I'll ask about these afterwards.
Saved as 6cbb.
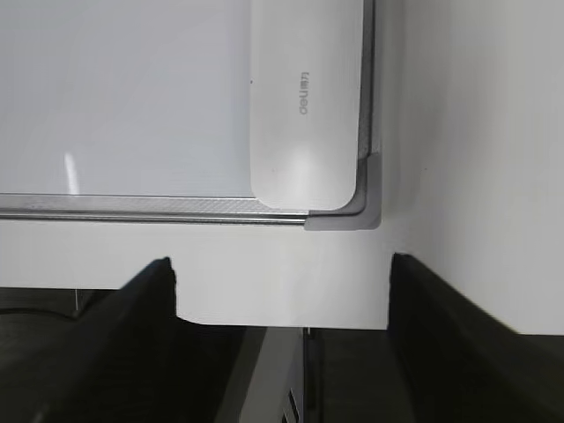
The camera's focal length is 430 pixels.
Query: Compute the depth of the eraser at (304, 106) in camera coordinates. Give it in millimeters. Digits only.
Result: 253
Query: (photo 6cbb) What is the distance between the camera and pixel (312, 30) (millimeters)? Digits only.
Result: 250
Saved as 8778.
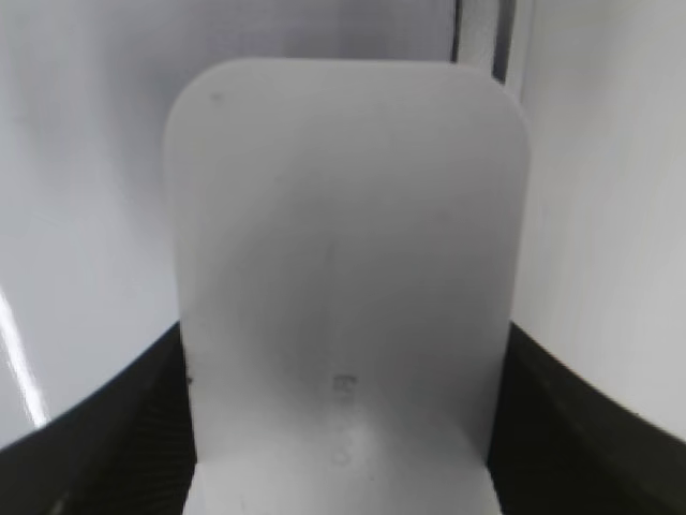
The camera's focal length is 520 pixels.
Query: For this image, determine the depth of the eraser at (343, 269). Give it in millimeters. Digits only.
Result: 94
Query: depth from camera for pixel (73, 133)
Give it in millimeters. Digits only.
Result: 133
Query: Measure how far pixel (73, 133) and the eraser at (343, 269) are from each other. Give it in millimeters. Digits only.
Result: 84
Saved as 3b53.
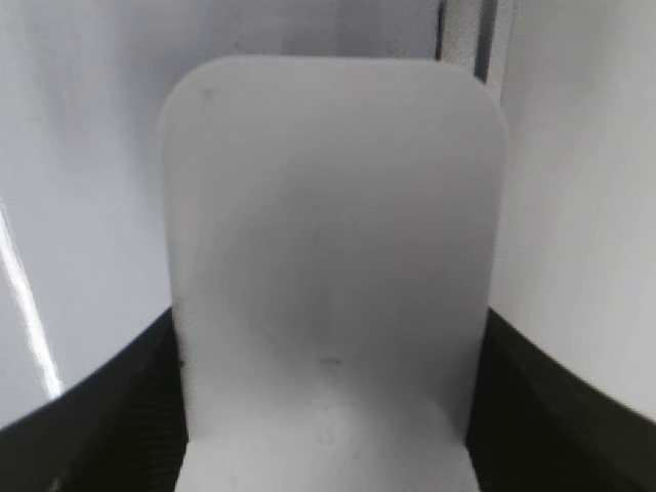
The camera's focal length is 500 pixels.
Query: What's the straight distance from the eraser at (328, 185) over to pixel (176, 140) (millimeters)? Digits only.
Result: 28
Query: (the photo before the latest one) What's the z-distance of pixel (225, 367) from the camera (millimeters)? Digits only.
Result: 100
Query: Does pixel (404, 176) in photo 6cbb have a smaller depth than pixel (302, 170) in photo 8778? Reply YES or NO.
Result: NO
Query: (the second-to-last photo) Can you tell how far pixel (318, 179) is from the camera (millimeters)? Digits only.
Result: 89
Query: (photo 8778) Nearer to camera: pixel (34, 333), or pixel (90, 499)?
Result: pixel (90, 499)
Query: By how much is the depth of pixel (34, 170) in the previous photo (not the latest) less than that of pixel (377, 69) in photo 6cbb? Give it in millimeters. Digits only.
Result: 130
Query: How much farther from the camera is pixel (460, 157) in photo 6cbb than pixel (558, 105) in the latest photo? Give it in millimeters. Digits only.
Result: 131
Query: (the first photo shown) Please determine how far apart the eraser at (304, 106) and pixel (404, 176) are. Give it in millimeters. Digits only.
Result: 82
